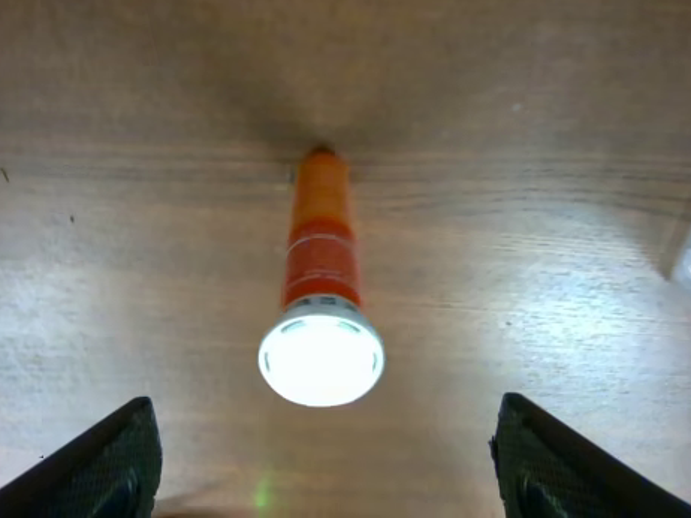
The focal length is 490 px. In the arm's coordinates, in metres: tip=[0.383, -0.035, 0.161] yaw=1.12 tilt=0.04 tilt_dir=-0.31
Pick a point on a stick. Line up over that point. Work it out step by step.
Stick: pixel (320, 303)
Spot straight below the gripper: (328, 272)
Gap right in the picture ≈ -0.003 m
Gap up in the picture ≈ -0.004 m
Picture right, in the arm's axes = (cos(yaw), sin(yaw)) = (cos(1.12), sin(1.12)) = (0.436, 0.900)
Picture up, in the arm's axes = (-sin(yaw), cos(yaw)) = (-0.900, 0.436)
Move = gap right × picture right + gap up × picture up = -0.003 × (0.436, 0.900) + (-0.004) × (-0.900, 0.436) = (0.002, -0.004) m
Goal = tip + move = (0.383, -0.035) + (0.002, -0.004) = (0.385, -0.039) m
Distance to move = √(0.002² + (-0.004)²) = 0.004 m
Lined up before moving (within 0.02 m)? 0.004 < 0.02, so yes
